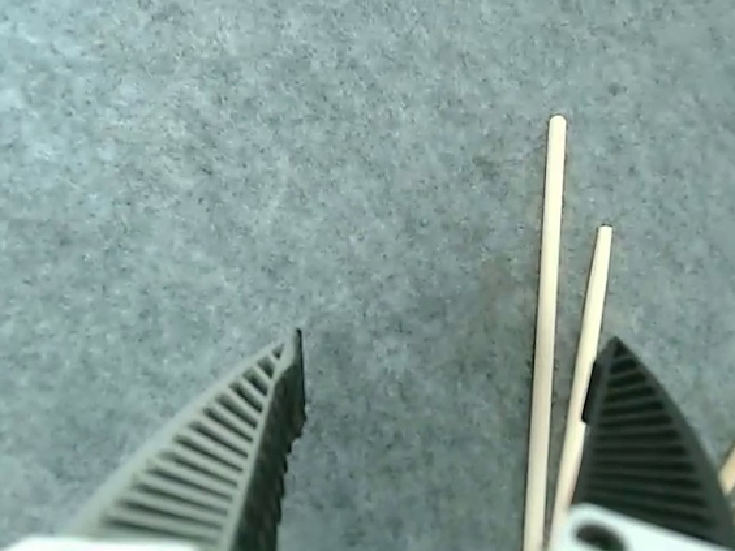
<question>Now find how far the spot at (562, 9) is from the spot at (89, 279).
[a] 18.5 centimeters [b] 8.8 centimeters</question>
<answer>[a]</answer>
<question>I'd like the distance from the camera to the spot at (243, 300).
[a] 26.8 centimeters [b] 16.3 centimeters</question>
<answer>[b]</answer>
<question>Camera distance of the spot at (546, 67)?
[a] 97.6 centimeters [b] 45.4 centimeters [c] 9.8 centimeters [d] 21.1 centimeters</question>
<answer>[d]</answer>
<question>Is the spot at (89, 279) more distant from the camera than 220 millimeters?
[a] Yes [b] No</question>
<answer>[b]</answer>
